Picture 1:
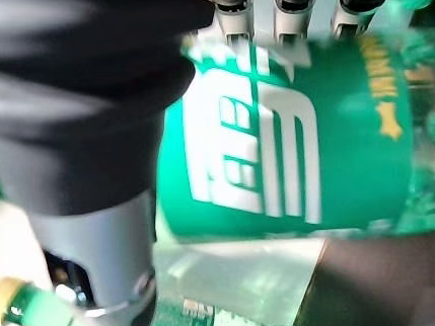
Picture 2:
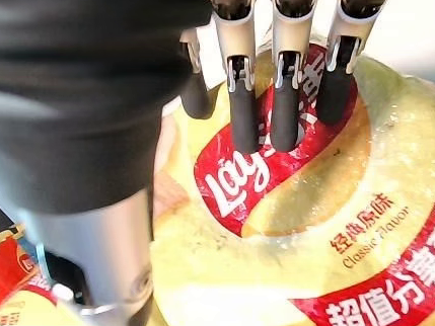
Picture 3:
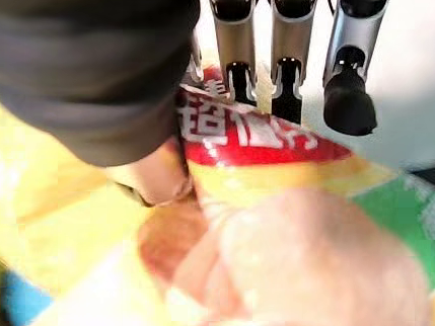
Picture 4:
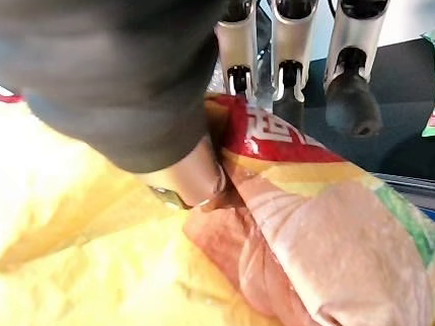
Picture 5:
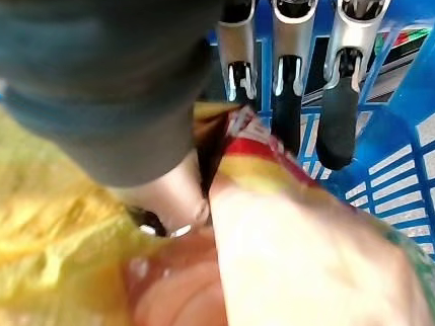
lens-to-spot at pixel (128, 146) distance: 7.9 cm
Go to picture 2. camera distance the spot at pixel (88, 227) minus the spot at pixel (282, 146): -7.1 cm
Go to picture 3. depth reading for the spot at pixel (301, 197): 9.4 cm
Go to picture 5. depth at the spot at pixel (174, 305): 9.3 cm
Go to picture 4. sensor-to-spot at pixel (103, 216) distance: 11.7 cm
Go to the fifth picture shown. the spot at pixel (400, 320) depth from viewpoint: 8.1 cm
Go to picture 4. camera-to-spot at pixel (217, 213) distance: 10.8 cm
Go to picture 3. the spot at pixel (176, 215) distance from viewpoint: 9.7 cm
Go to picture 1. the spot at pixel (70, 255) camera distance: 7.2 cm
